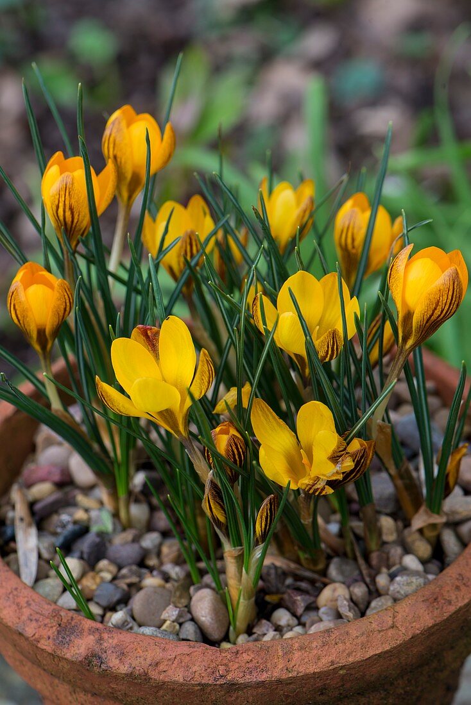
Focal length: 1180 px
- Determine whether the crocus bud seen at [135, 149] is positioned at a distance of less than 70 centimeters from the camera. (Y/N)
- Y
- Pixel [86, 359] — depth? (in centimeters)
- 50.5 centimeters
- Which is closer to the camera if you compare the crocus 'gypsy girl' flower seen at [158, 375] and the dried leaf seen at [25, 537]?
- the crocus 'gypsy girl' flower
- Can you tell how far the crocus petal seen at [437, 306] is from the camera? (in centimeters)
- 40.1 centimeters
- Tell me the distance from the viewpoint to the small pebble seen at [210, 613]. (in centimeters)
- 47.5 centimeters
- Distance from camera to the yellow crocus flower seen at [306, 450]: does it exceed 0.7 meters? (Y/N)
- N
